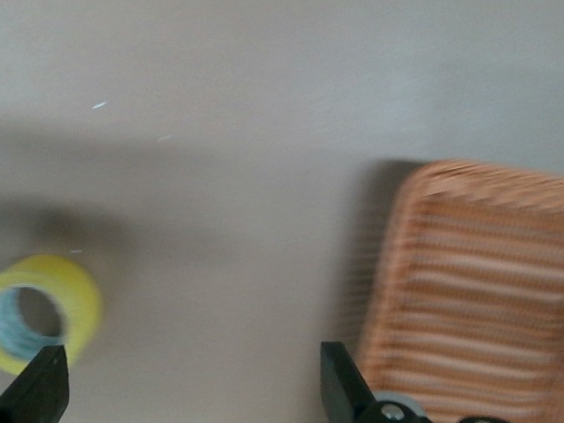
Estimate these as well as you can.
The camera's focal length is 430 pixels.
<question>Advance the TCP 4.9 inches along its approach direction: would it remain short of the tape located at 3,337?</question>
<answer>yep</answer>
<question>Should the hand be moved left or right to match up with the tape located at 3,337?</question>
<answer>left</answer>
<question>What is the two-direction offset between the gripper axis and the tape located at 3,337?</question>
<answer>7.9 inches to the left, 4.3 inches down</answer>
